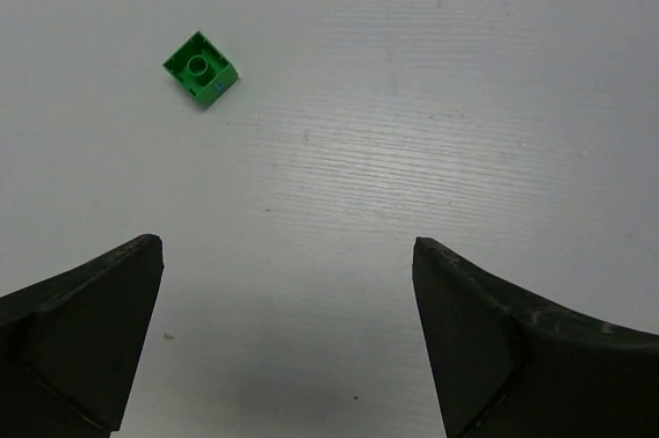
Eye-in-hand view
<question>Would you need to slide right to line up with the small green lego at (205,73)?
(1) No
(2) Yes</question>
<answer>1</answer>
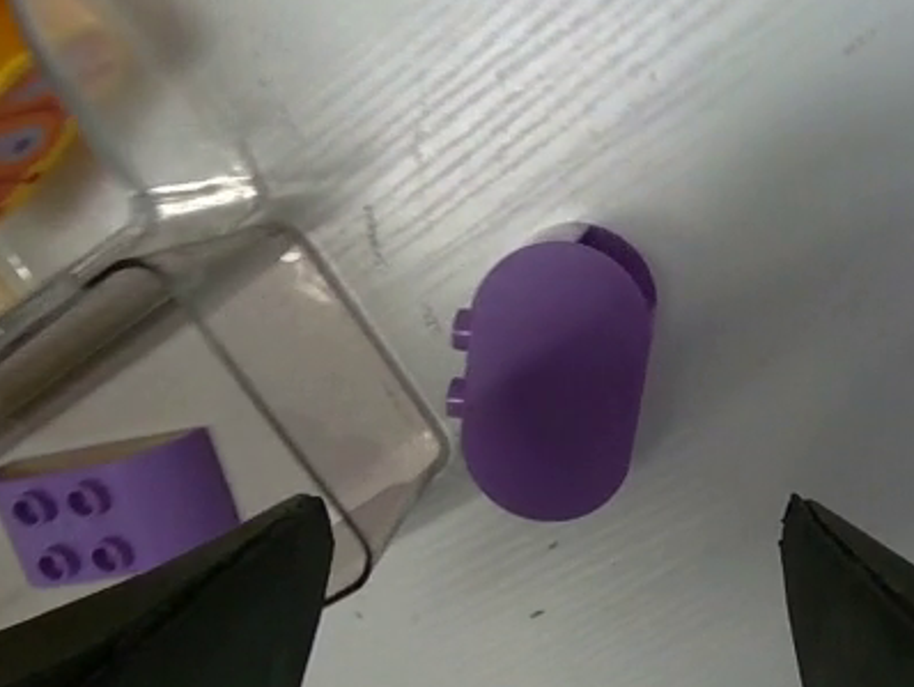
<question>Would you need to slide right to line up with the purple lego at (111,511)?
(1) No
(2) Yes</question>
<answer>1</answer>
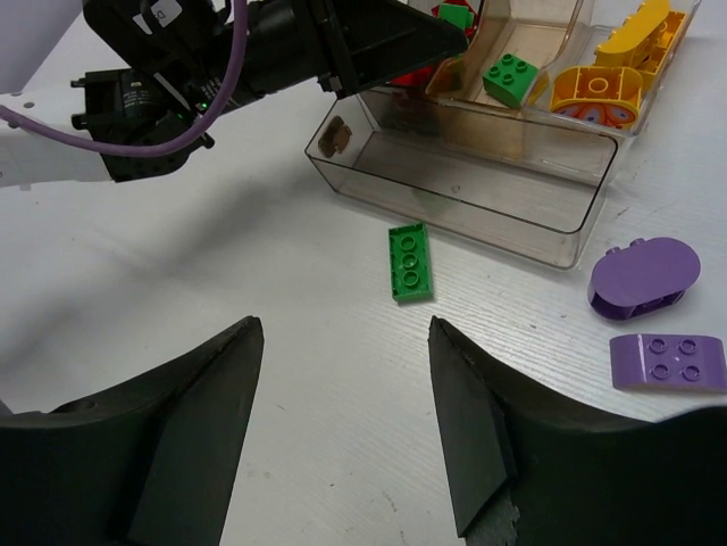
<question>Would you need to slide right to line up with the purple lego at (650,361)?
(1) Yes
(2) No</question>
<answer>1</answer>
